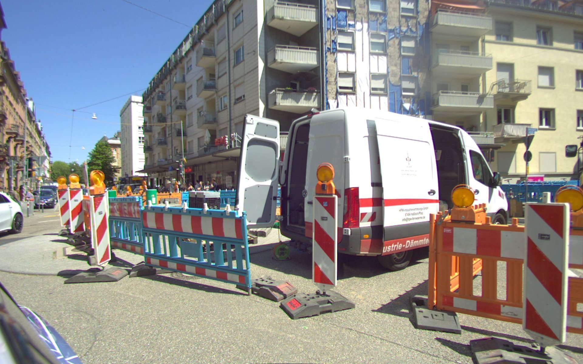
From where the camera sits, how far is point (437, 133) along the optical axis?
4805 mm

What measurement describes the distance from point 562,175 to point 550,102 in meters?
5.54

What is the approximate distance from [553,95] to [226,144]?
998 inches

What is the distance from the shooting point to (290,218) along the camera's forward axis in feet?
18.3

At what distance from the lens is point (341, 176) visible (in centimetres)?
436

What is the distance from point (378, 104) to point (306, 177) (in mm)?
1998

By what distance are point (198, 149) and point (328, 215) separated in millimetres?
27148

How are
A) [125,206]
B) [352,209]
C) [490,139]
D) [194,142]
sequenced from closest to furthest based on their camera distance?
[352,209] < [125,206] < [490,139] < [194,142]

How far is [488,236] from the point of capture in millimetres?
5911

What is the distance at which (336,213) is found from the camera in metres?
4.43

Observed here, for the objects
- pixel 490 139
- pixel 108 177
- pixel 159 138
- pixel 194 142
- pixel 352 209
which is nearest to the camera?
pixel 352 209

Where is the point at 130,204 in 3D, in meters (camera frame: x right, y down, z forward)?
(-2.58, 0.38, 4.98)

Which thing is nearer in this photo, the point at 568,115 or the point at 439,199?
the point at 439,199

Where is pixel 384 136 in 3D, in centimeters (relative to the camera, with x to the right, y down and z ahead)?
(138, -61, 427)

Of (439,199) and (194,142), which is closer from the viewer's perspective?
(439,199)

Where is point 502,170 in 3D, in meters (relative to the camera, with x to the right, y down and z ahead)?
(4.58, -0.22, 6.43)

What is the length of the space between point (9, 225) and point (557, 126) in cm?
3325

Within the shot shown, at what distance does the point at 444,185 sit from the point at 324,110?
2205mm

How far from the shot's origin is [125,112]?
68.6m

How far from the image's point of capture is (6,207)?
9236 millimetres

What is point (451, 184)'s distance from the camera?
480 cm

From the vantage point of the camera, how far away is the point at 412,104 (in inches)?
182

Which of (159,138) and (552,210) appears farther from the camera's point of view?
(159,138)
